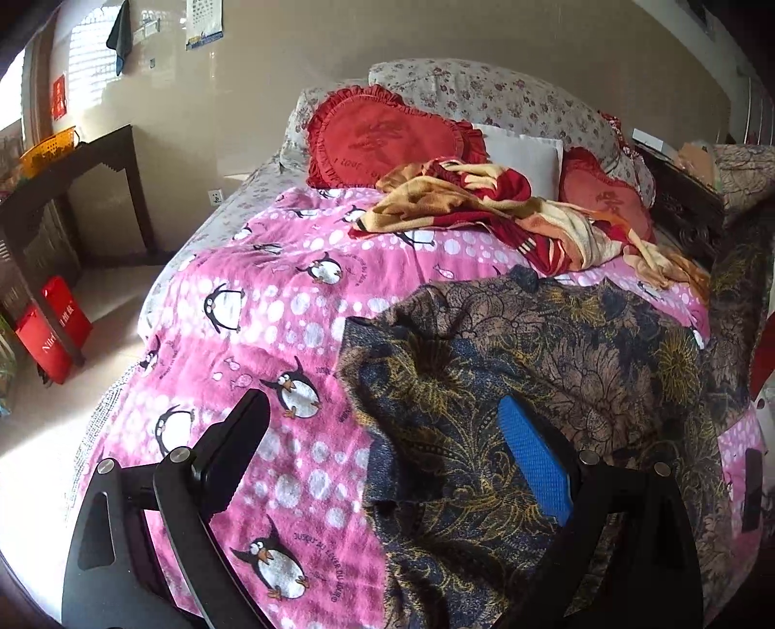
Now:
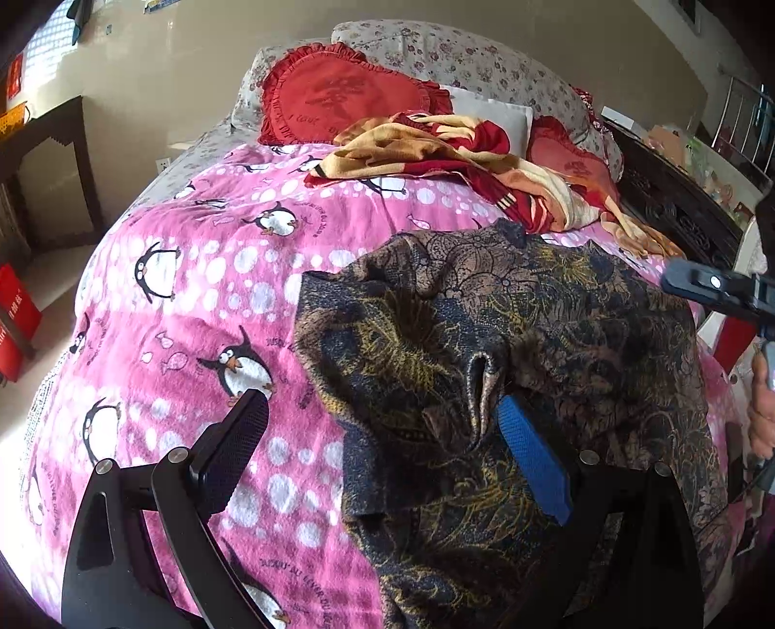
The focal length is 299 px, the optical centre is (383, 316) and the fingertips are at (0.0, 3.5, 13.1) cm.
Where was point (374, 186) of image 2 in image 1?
[407, 238]
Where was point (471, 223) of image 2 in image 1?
[491, 271]
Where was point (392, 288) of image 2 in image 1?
[415, 331]
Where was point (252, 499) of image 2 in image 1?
[295, 487]
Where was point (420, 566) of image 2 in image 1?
[417, 548]
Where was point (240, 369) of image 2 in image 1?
[294, 390]
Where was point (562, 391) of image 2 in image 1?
[561, 417]
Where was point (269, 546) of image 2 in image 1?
[303, 523]
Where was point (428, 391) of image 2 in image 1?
[442, 414]
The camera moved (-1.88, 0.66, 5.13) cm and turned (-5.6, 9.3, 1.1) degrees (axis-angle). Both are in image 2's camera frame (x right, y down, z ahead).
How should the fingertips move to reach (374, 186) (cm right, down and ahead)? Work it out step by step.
Match in image 1: (407, 238)
Lens distortion: too large to triangulate
Depth ≈ 27.2 cm
Right of the camera ≈ -0.9 cm
Down from the camera ≈ -12.8 cm
Offset = (right, down, depth) − fingertips = (-0.9, -12.8, 27.2) − (0.0, 3.5, 13.1) = (-0.9, -16.3, 14.1) cm
Would closing now pinch that exact spot? no
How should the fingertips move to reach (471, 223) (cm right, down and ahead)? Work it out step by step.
Match in image 1: (491, 271)
Lens distortion: small
Corrected for the turn = (491, 271) rotated by (5.6, -9.3, -1.1) degrees = (439, 242)
Disparity in x = 439 − 471 = -32 px
Pixels from centre = 439 − 383 = 56 px
Depth = (focal length × move right − pixels from centre × move ahead) ÷ disparity = (299 × (-1.88) − 56 × 5.13) ÷ (-32) = (-562.12 − 287.28) ÷ (-32) = -849.4 ÷ (-32) = 26.5 cm
Right of the camera ≈ 8.3 cm
Down from the camera ≈ -8.8 cm
Offset = (right, down, depth) − fingertips = (8.3, -8.8, 26.5) − (0.0, 3.5, 13.1) = (8.3, -12.3, 13.4) cm
Would closing now pinch that exact spot? no
